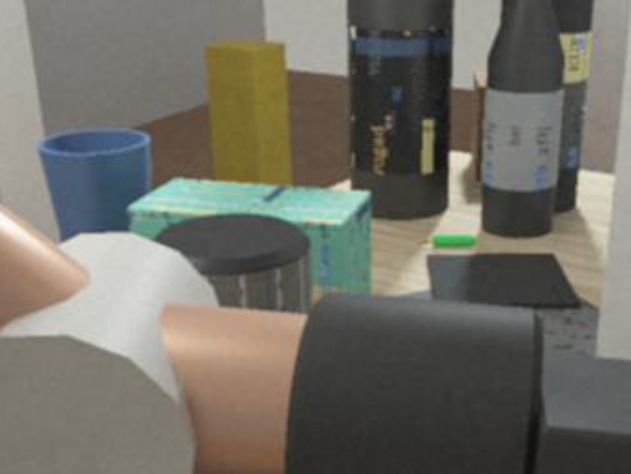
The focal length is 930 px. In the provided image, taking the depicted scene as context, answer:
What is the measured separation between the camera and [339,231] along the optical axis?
0.502 metres

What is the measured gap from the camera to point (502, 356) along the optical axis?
24.4 centimetres

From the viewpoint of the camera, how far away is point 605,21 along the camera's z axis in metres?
2.164

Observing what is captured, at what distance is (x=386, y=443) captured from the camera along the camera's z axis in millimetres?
240

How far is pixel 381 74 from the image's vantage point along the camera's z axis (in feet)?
2.461
